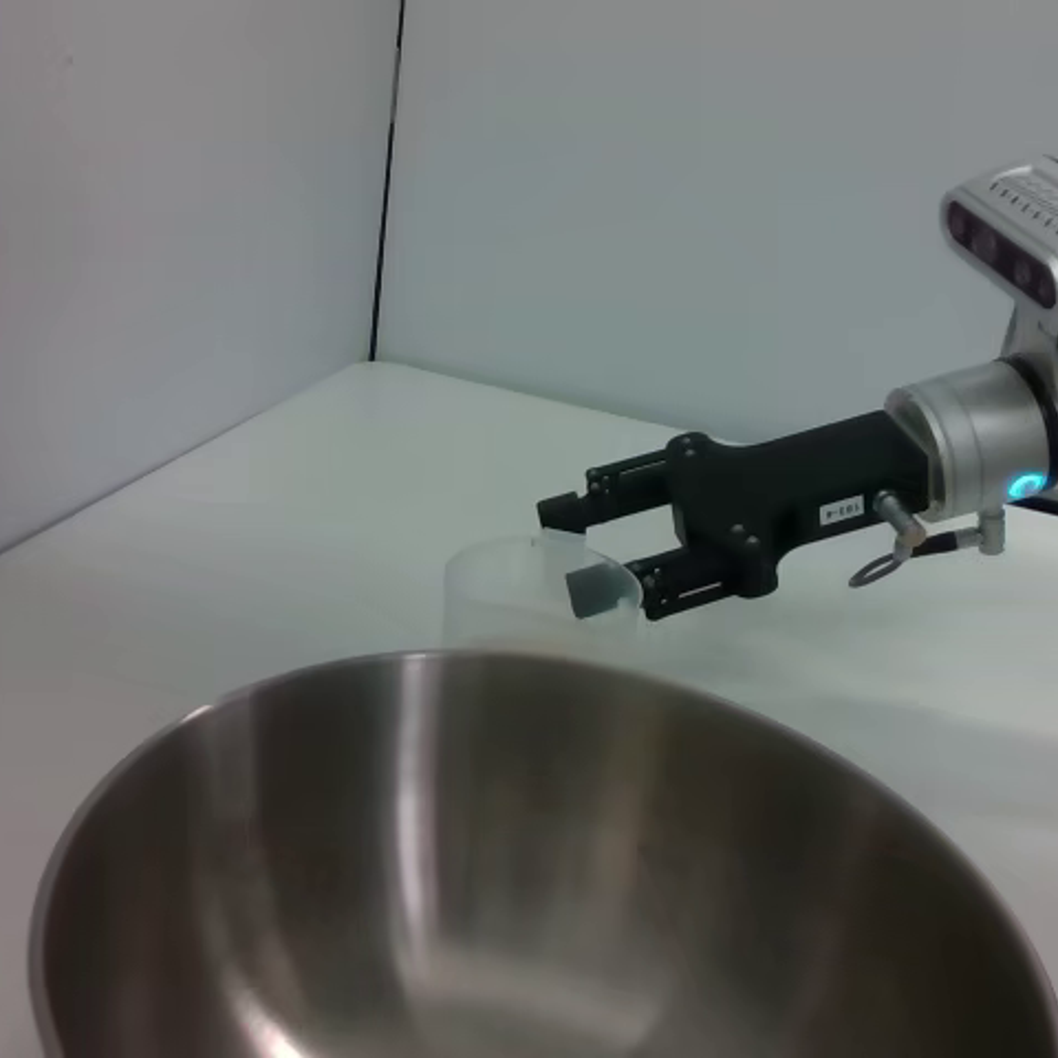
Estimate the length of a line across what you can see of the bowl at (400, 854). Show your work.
Physical span ≈ 21.9 cm
Edges: (54, 855), (962, 855)
Span in the image = 962 - 54 = 908 px
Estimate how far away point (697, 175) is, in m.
0.820
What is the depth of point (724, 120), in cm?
80.4
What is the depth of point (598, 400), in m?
0.895
